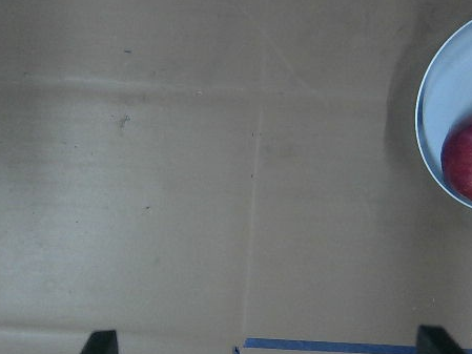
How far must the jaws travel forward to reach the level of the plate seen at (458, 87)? 28.4 centimetres
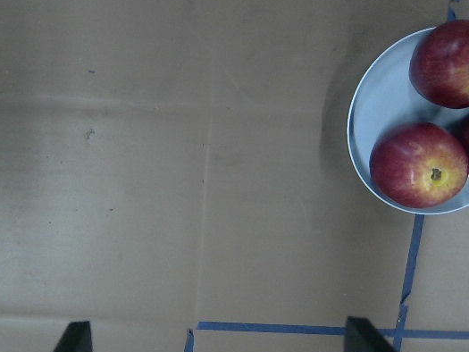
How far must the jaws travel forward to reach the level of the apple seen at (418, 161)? 20.9 centimetres
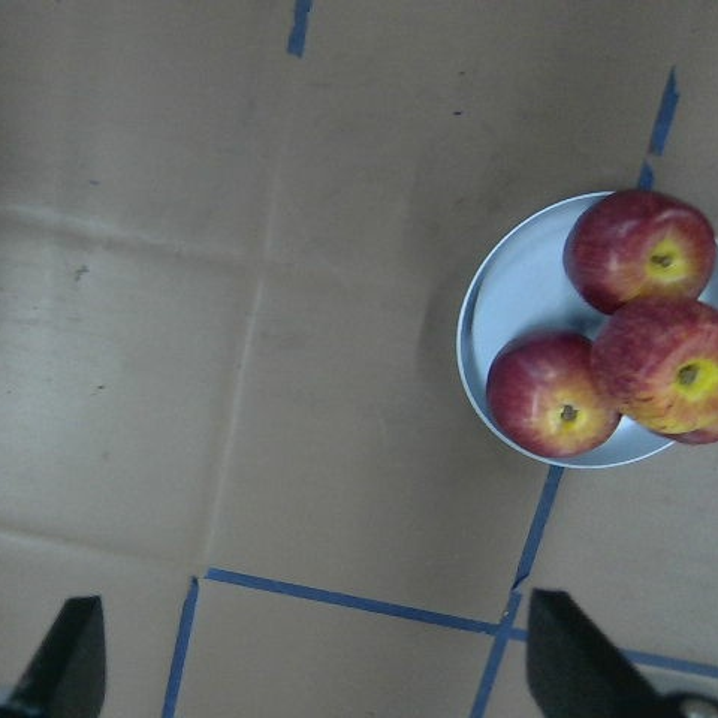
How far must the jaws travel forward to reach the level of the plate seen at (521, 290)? 30.8 centimetres
